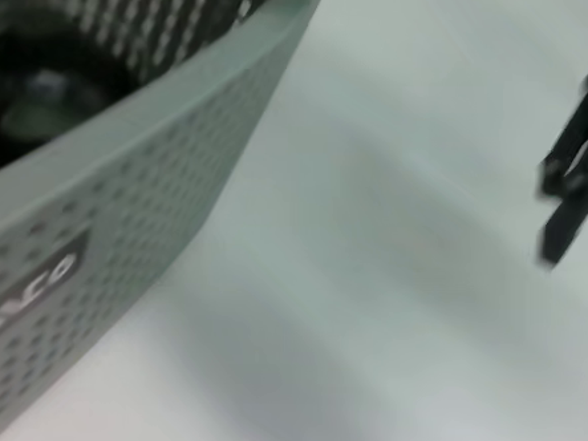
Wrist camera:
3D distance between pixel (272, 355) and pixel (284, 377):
1.1 cm.
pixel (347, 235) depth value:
40.7 cm.
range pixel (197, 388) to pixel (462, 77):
31.6 cm.
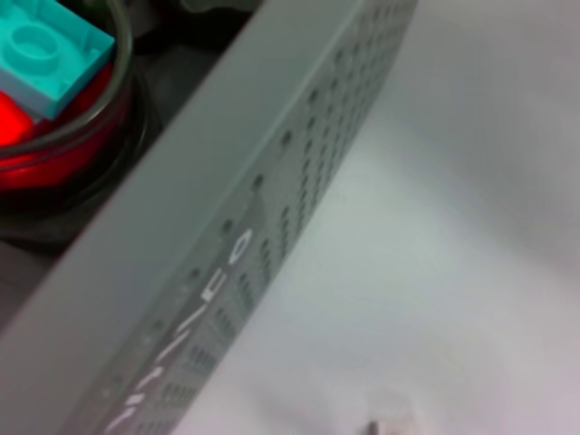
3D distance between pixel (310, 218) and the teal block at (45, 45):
10.7 cm.
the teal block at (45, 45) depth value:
15.7 cm.
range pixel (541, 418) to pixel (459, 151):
10.6 cm.
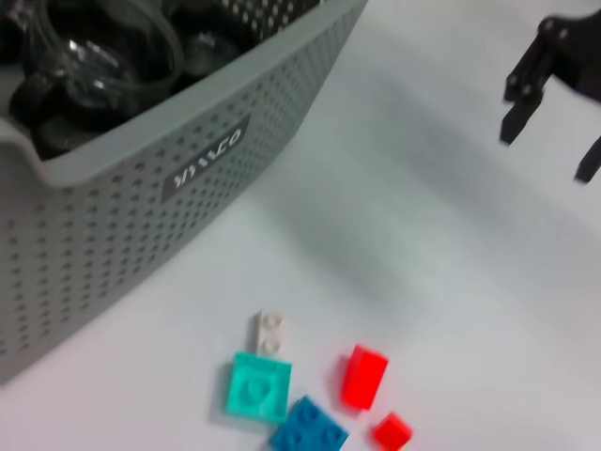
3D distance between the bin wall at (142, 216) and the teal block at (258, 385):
12.0 cm.
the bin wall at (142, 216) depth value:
24.2 cm.
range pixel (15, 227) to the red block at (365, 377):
21.1 cm.
